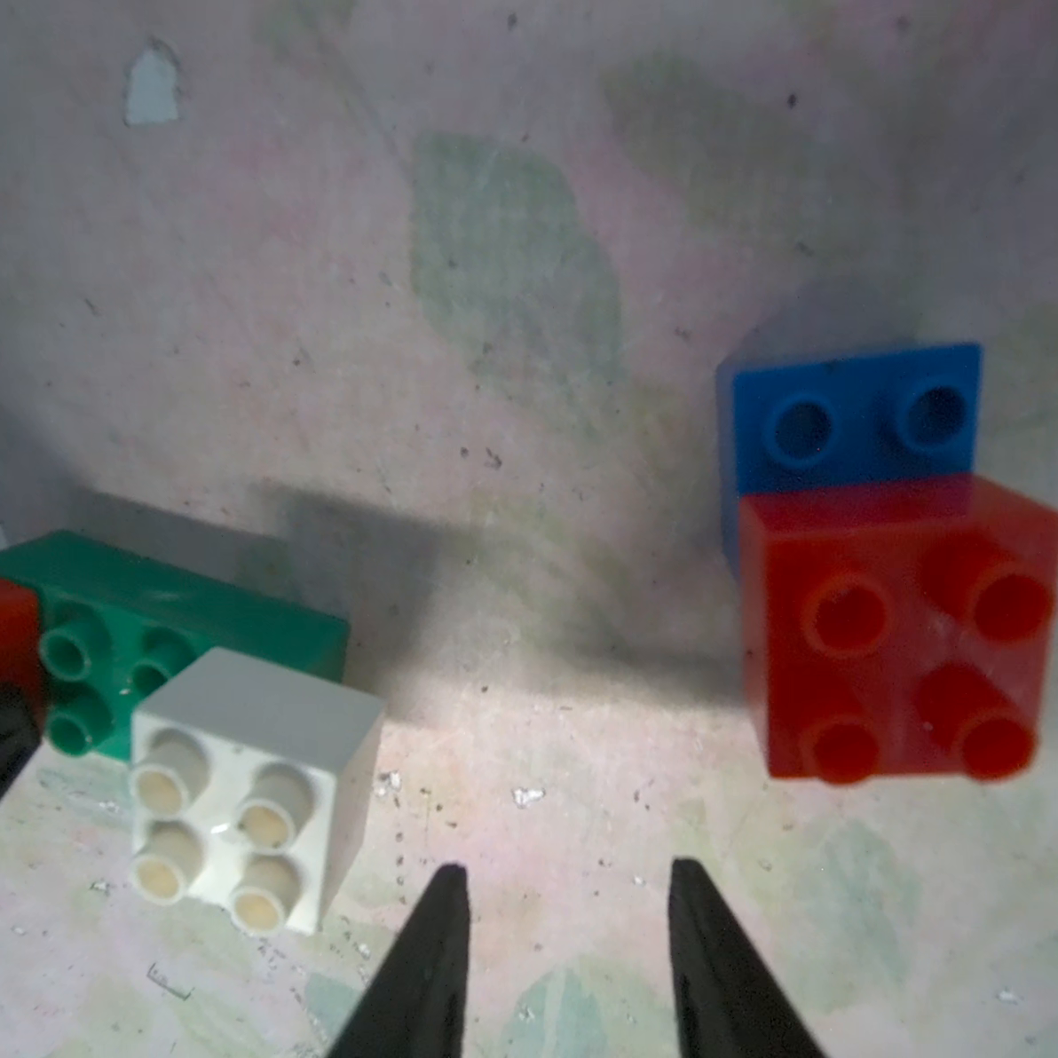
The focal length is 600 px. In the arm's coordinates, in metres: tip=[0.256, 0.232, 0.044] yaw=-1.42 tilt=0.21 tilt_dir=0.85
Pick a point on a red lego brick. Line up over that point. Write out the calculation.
Red lego brick: pixel (898, 579)
Where the gripper would land: (574, 751)
Error right in the image: about 0.040 m
Error up in the image: about 0.053 m
Image right, in the arm's axes = (cos(yaw), sin(yaw)) = (cos(-1.42), sin(-1.42)) = (0.150, -0.989)
Image up, in the arm's axes = (-sin(yaw), cos(yaw)) = (0.989, 0.150)
Move = error right * image right + error up * image up = 0.040 * (0.150, -0.989) + 0.053 * (0.989, 0.150) = (0.058, -0.032) m
Target = tip + move = (0.256, 0.232) + (0.058, -0.032) = (0.314, 0.200) m
Distance to move = sqrt(0.058^2 + (-0.032)^2) = 0.066 m
Lined up before moving (within 0.02 m)? 0.066 >= 0.02, so no
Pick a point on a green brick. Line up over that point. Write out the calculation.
Green brick: pixel (129, 611)
Where the gripper would land: (574, 751)
Error right in the image: about -0.078 m
Error up in the image: about 0.033 m
Image right, in the arm's axes = (cos(yaw), sin(yaw)) = (cos(-1.42), sin(-1.42)) = (0.150, -0.989)
Image up, in the arm's axes = (-sin(yaw), cos(yaw)) = (0.989, 0.150)
Move = error right * image right + error up * image up = -0.078 * (0.150, -0.989) + 0.033 * (0.989, 0.150) = (0.021, 0.082) m
Target = tip + move = (0.256, 0.232) + (0.021, 0.082) = (0.277, 0.314) m
Distance to move = sqrt(0.021^2 + 0.082^2) = 0.085 m
Lined up before moving (within 0.02 m)? 0.085 >= 0.02, so no
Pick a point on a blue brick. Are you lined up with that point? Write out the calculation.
Blue brick: pixel (851, 420)
Where the gripper would land: (574, 751)
Error right in the image: about 0.038 m
Error up in the image: about 0.067 m
Image right, in the arm's axes = (cos(yaw), sin(yaw)) = (cos(-1.42), sin(-1.42)) = (0.150, -0.989)
Image up, in the arm's axes = (-sin(yaw), cos(yaw)) = (0.989, 0.150)
Move = error right * image right + error up * image up = 0.038 * (0.150, -0.989) + 0.067 * (0.989, 0.150) = (0.072, -0.028) m
Target = tip + move = (0.256, 0.232) + (0.072, -0.028) = (0.328, 0.204) m
Distance to move = sqrt(0.072^2 + (-0.028)^2) = 0.077 m
Lined up (within 0.02 m)? 0.077 >= 0.02, so no
